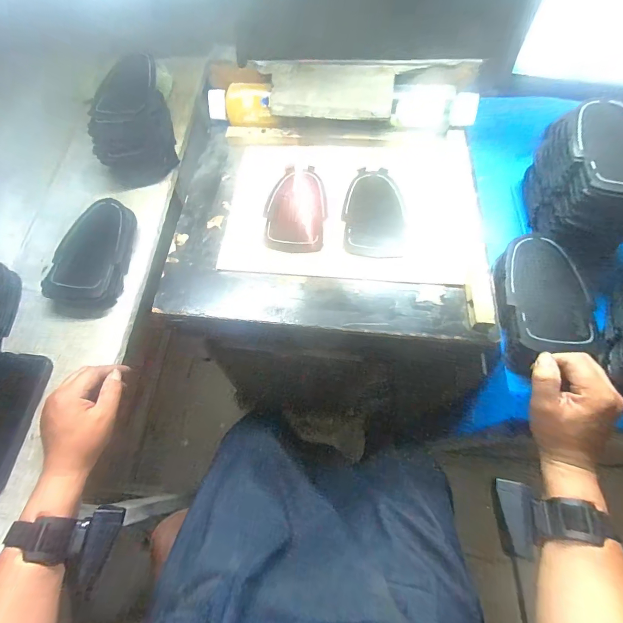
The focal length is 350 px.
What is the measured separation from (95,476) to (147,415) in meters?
0.203

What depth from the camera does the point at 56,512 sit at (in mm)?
344

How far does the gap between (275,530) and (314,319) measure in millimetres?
309

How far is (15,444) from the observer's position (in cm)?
41.3

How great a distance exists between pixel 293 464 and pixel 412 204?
46.3 centimetres

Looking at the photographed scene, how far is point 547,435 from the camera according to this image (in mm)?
408

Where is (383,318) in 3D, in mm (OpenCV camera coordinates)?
(90, 7, 467)

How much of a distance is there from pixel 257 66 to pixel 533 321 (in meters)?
0.574

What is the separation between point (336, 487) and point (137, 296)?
436 millimetres

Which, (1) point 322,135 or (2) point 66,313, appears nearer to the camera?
(2) point 66,313

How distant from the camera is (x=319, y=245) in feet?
1.678

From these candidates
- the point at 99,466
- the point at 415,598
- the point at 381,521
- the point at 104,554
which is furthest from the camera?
the point at 99,466

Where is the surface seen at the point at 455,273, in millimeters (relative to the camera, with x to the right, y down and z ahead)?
(188, -52, 487)

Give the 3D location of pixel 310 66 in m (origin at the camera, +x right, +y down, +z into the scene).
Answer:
(-0.004, -0.400, 0.560)

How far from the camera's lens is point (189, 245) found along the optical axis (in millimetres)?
509

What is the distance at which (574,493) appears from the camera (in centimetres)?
38.7

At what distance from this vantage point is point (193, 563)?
18.69 inches

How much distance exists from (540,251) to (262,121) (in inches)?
18.37

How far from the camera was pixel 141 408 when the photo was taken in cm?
105.9

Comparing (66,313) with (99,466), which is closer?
(66,313)

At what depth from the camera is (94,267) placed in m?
0.487

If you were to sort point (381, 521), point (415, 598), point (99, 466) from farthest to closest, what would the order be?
point (99, 466)
point (381, 521)
point (415, 598)

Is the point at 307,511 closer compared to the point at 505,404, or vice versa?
the point at 505,404
